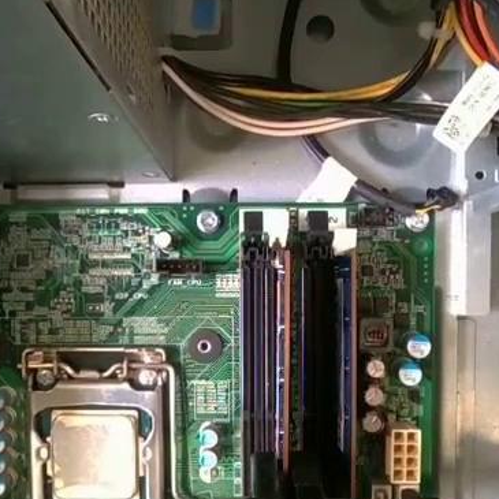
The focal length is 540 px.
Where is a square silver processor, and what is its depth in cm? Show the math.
Position in the image: (96, 444)
Endpoints: (53, 457), (139, 454)
Span in pixels = √((139 - 53)² + (457 - 454)²) = 86 px
Physical span ≈ 3.0 cm
Depth = focal length · physical span / span in pixels = 540 · 3.0 / 86 = 18.8 cm
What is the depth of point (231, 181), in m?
0.197
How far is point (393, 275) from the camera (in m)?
0.188
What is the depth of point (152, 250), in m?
0.189
